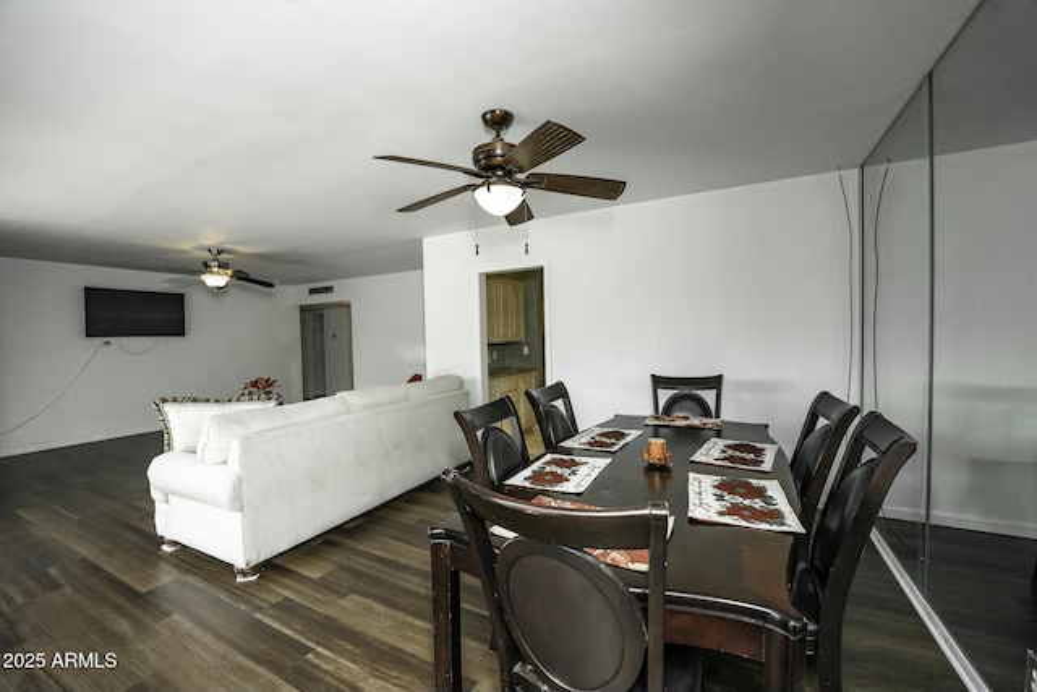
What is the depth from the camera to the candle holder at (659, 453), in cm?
173.5
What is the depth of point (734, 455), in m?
1.880
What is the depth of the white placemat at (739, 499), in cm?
136.0
